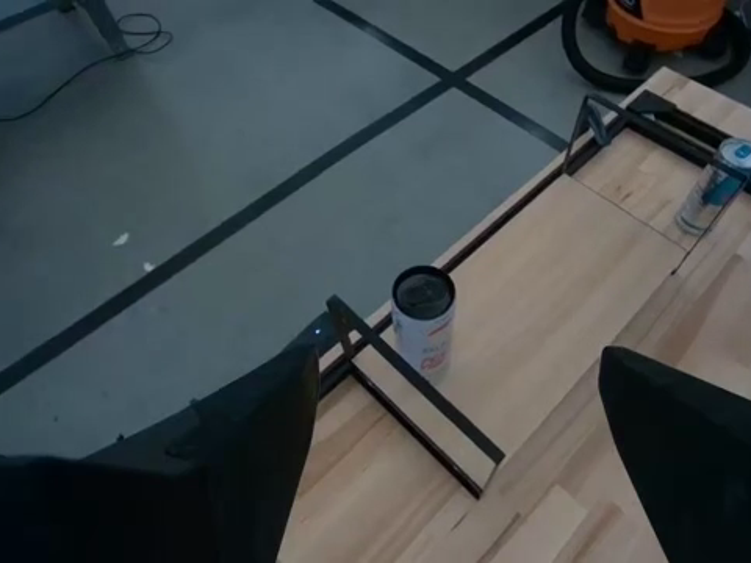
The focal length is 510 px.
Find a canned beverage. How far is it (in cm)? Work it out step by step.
Location: (717, 186)
Edges: (681, 226), (750, 143)
Span in the image = √((750 − 681)² + (226 − 143)²) = 108 px
Actual span ≈ 13.9 cm
Depth = focal length × actual span / span in the image = 510 × 13.9 / 108 = 65.6 cm
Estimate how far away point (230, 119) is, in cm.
208.7
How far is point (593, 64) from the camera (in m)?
2.27
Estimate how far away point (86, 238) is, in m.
1.75
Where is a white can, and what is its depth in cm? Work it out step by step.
Location: (421, 286)
Edges: (393, 322), (451, 322)
Span in the image = 451 − 393 = 58 px
Actual span ≈ 5.0 cm
Depth = focal length × actual span / span in the image = 510 × 5.0 / 58 = 44.0 cm
